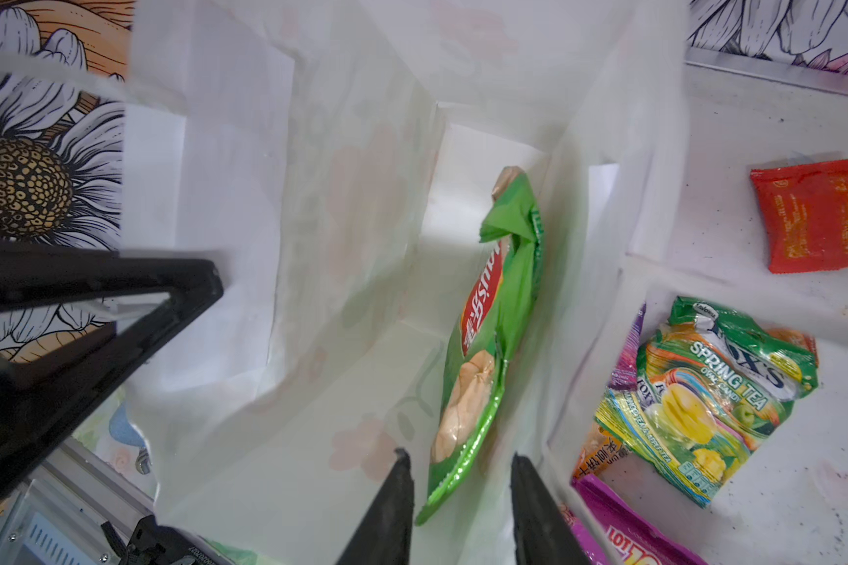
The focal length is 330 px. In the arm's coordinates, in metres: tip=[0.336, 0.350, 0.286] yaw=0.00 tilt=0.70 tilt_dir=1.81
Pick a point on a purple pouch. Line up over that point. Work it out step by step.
Purple pouch: pixel (622, 380)
Where the gripper would land: (481, 436)
Gap right in the picture ≈ 0.110 m
Gap up in the picture ≈ 0.015 m
Picture right, in the arm's axes = (cos(yaw), sin(yaw)) = (cos(0.00), sin(0.00)) = (1.000, 0.000)
Picture up, in the arm's axes = (-sin(yaw), cos(yaw)) = (0.000, 1.000)
Move = gap right · picture right + gap up · picture up = 0.110 · (1.000, 0.000) + 0.015 · (0.000, 1.000) = (0.110, 0.015) m
New position = tip + move = (0.336, 0.350) + (0.110, 0.015) = (0.446, 0.365) m
Length of the move = √(0.110² + 0.015²) = 0.111 m
Lined up to begin with (within 0.02 m)? 0.111 ≥ 0.02, so no
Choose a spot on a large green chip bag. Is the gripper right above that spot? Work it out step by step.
Large green chip bag: pixel (723, 374)
Where the gripper would land: (481, 436)
Gap right in the picture ≈ 0.191 m
Gap up in the picture ≈ 0.020 m
Picture right, in the arm's axes = (cos(yaw), sin(yaw)) = (cos(0.00), sin(0.00)) = (1.000, 0.000)
Picture up, in the arm's axes = (-sin(yaw), cos(yaw)) = (0.000, 1.000)
Move = gap right · picture right + gap up · picture up = 0.191 · (1.000, 0.000) + 0.020 · (0.000, 1.000) = (0.191, 0.020) m
New position = tip + move = (0.336, 0.350) + (0.191, 0.020) = (0.527, 0.370) m
Length of the move = √(0.191² + 0.020²) = 0.192 m
Lined up (within 0.02 m)? 0.192 ≥ 0.02, so no
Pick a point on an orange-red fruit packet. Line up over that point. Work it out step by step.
Orange-red fruit packet: pixel (811, 200)
Where the gripper would land: (481, 436)
Gap right in the picture ≈ 0.304 m
Gap up in the picture ≈ 0.174 m
Picture right, in the arm's axes = (cos(yaw), sin(yaw)) = (cos(0.00), sin(0.00)) = (1.000, 0.000)
Picture up, in the arm's axes = (-sin(yaw), cos(yaw)) = (0.000, 1.000)
Move = gap right · picture right + gap up · picture up = 0.304 · (1.000, 0.000) + 0.174 · (0.000, 1.000) = (0.304, 0.174) m
New position = tip + move = (0.336, 0.350) + (0.304, 0.174) = (0.640, 0.524) m
Length of the move = √(0.304² + 0.174²) = 0.350 m
Lined up to begin with (within 0.02 m)? 0.350 ≥ 0.02, so no
